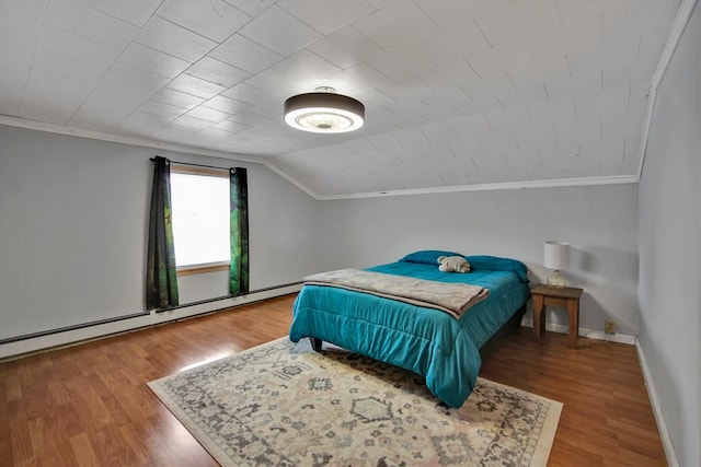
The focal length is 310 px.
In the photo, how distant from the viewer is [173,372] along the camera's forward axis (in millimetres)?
2656

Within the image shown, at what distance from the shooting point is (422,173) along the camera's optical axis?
4.12m

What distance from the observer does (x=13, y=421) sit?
1.99 metres

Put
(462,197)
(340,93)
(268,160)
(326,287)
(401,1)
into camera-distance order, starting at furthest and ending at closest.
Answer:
(268,160) → (462,197) → (326,287) → (340,93) → (401,1)

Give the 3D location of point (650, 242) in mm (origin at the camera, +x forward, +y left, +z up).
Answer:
(2348, -2260, -66)

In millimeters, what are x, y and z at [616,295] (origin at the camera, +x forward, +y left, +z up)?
(3203, -2735, -643)

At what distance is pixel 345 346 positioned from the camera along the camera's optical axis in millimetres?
2611

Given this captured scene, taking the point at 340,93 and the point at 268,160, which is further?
the point at 268,160

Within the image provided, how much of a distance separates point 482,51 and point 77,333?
4422 millimetres

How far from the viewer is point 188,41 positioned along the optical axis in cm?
167

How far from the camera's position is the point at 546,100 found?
8.09 ft

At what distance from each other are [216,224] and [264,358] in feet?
7.77

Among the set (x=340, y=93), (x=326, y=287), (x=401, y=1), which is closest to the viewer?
(x=401, y=1)

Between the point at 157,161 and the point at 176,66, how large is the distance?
222 centimetres

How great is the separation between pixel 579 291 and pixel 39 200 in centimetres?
546

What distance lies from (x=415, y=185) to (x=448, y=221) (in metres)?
0.70

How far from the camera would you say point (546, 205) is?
11.8 feet

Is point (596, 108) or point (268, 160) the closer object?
point (596, 108)

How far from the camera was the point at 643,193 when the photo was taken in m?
2.74

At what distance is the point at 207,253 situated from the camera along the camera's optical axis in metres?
4.42

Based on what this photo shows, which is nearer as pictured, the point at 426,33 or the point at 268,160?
the point at 426,33

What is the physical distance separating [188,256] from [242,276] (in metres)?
0.79

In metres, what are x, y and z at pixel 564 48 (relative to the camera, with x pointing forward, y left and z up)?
(1.75, -1.21, 1.04)
